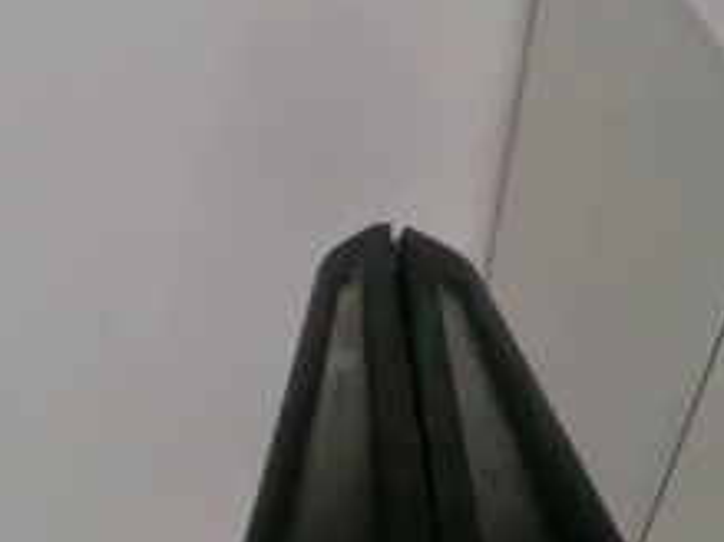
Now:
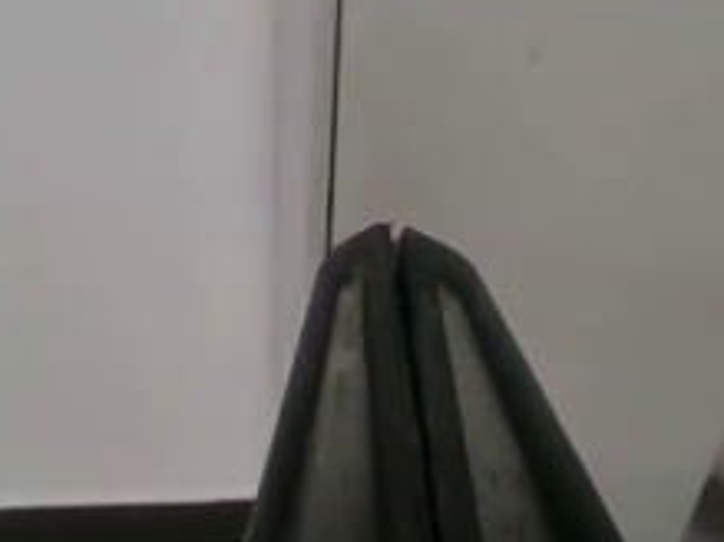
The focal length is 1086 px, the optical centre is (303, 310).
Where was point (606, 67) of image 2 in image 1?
out of view
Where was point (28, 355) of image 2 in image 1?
[184, 458]
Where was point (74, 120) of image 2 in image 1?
[267, 217]
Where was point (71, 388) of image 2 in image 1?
[226, 490]
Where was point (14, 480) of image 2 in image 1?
out of view
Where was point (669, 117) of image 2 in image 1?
out of view
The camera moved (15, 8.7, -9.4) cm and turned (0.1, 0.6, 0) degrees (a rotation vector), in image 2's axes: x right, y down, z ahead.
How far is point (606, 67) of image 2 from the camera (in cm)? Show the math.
Match in image 1: out of view, so can't triangulate
Depth by eye ≈ 50.9 cm
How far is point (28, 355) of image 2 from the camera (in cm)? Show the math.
Match in image 1: (184, 458)
Lens distortion: small
With the camera's turn undone = (184, 458) rotated by (-0.1, -0.6, 0) degrees = (172, 460)
Shift in x = 172 − 28 = 144 px
Pixels from centre = 172 − 303 = -131 px
Depth = (focal length × move right − pixels from centre × move ahead) ÷ shift = (1086 × 15 − (-131) × (-9.4)) ÷ 144 = (16290 − 1231.4) ÷ 144 = 15058.6 ÷ 144 = 104.6 cm
